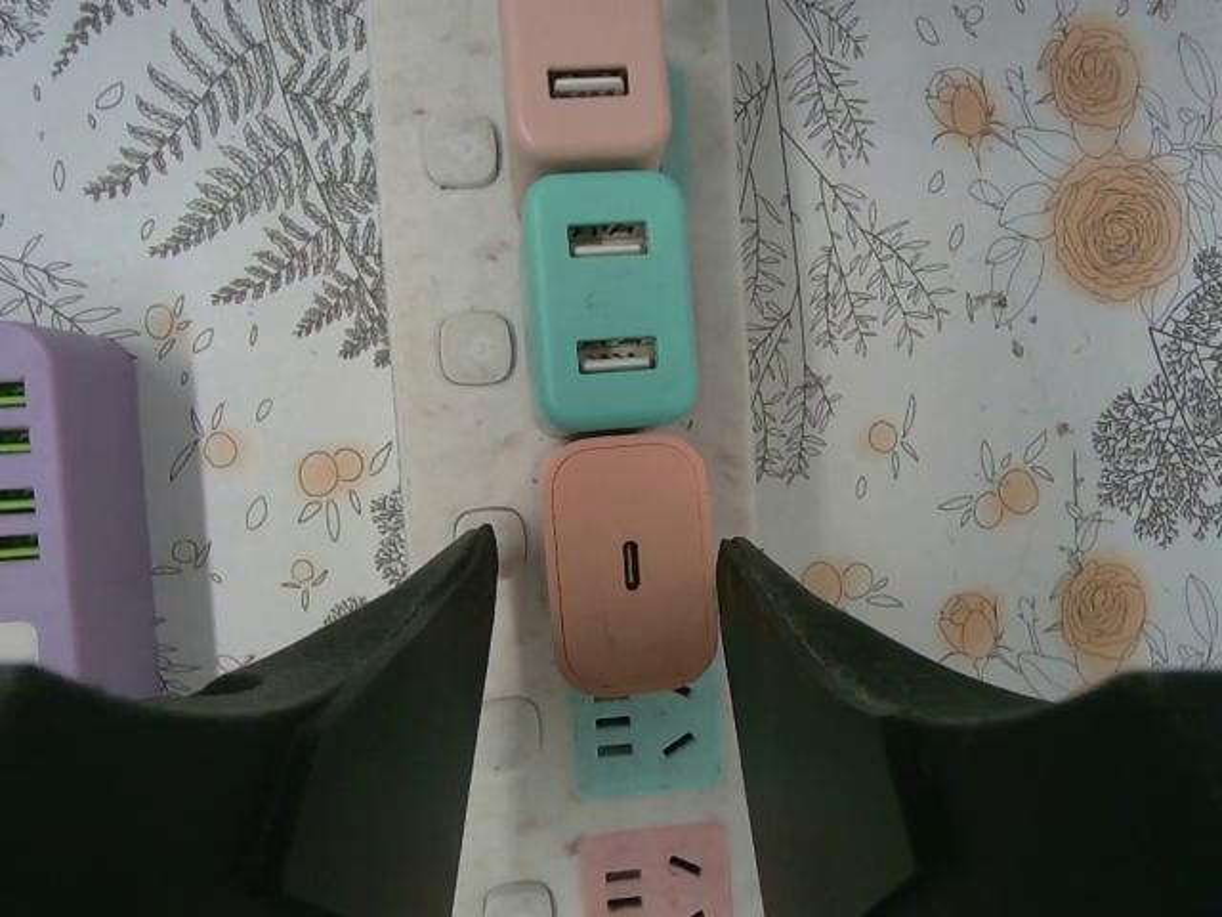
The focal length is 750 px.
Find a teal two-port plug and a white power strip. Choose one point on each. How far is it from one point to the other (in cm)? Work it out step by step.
Teal two-port plug: at (604, 234), depth: about 11.8 cm
White power strip: at (478, 449), depth: about 16.0 cm
Offset in the image plane: about 4.3 cm
Depth offset = 16.0 - 11.8 = 4.2 cm
Straight-line distance = sqrt(offset in the image plane^2 + depth offset^2) = sqrt(4.3^2 + 4.2^2) = 6.0 cm
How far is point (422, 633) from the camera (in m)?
0.094
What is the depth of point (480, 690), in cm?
13.1
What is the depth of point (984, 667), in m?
0.207
